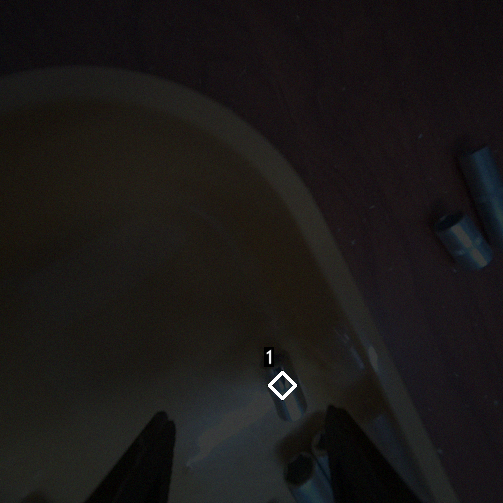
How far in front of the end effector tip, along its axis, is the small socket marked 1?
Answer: 2.5 centimeters
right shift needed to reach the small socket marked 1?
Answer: yes
